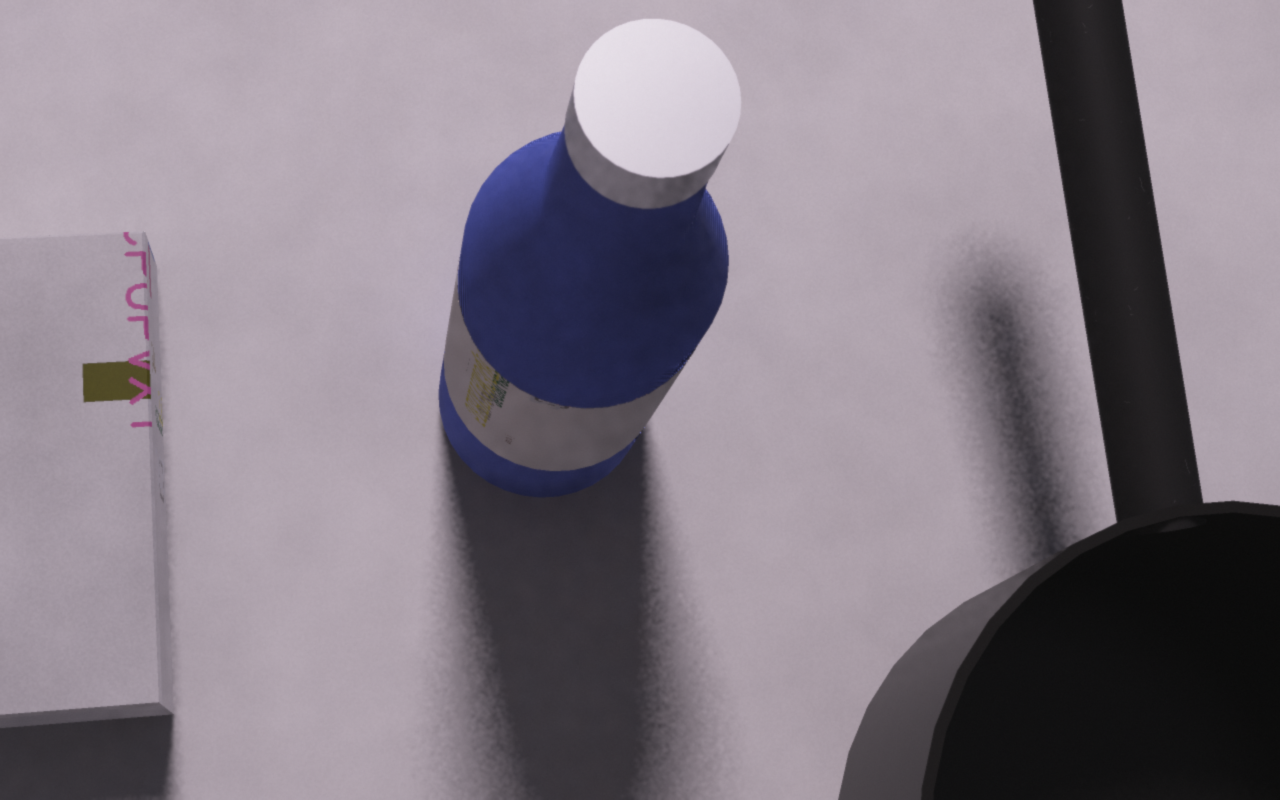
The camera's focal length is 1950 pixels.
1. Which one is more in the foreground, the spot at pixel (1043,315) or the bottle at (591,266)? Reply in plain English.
The bottle at (591,266), it seems.
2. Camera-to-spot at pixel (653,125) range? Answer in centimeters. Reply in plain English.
I'd estimate 34.5cm.
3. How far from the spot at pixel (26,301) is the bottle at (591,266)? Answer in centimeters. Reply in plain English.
Straight line: 19.9cm.
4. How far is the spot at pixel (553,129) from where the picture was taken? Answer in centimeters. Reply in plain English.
Maybe 58.8cm.
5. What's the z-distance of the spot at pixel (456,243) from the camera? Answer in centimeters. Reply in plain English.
57.6cm.
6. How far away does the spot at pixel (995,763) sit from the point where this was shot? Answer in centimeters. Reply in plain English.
Approximately 55.9cm.
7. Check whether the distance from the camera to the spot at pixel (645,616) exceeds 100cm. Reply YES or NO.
NO
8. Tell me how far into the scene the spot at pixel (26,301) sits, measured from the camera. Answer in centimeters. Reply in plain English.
Its depth is about 52.1cm.
